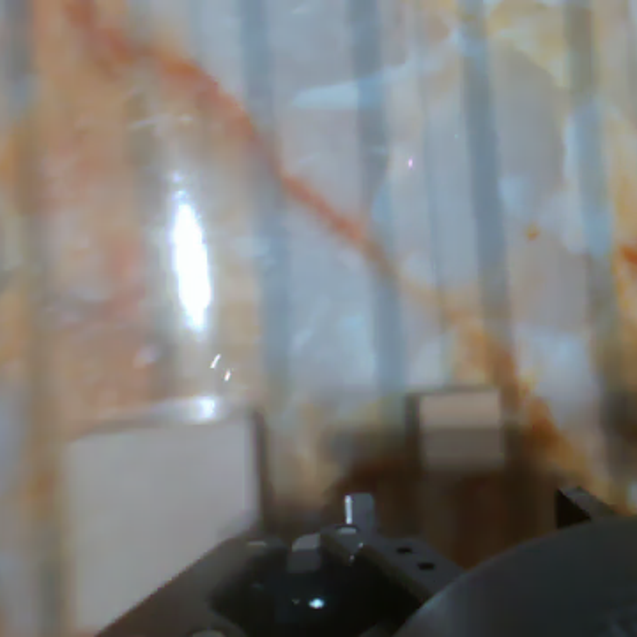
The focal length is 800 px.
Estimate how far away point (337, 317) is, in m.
0.32
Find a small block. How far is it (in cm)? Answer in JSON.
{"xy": [459, 414], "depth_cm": 29.2}
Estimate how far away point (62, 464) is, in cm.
30.7
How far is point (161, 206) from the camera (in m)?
0.32
